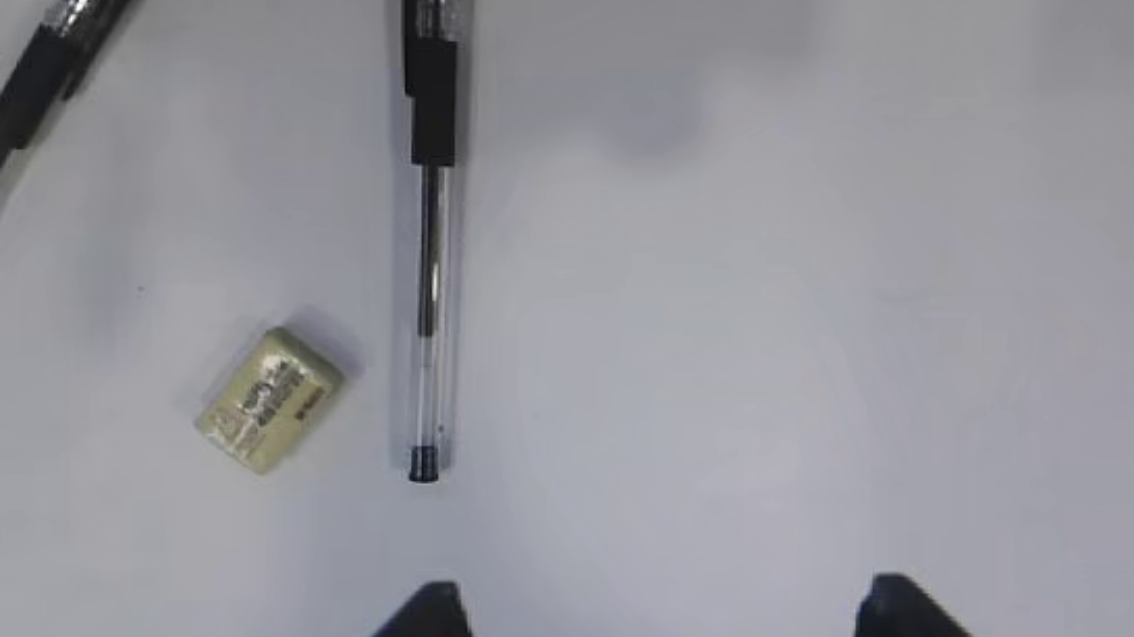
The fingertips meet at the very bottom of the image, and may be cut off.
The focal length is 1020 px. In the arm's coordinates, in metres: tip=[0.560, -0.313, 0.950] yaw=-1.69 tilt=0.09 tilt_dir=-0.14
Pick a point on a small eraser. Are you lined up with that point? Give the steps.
Small eraser: at (283, 386)
Where the gripper would land: (646, 296)
Gap right in the picture ≈ -0.091 m
Gap up in the picture ≈ -0.021 m
Picture right, in the arm's axes = (cos(yaw), sin(yaw)) = (cos(-1.69), sin(-1.69)) = (-0.119, -0.993)
Picture up, in the arm's axes = (-sin(yaw), cos(yaw)) = (0.993, -0.119)
Move = gap right × picture right + gap up × picture up = -0.091 × (-0.119, -0.993) + (-0.021) × (0.993, -0.119) = (-0.010, 0.093) m
Target = tip + move = (0.560, -0.313) + (-0.010, 0.093) = (0.550, -0.220) m
Length of the move = √((-0.010)² + 0.093²) = 0.094 m
Lined up (within 0.02 m)? 0.094 ≥ 0.02, so no
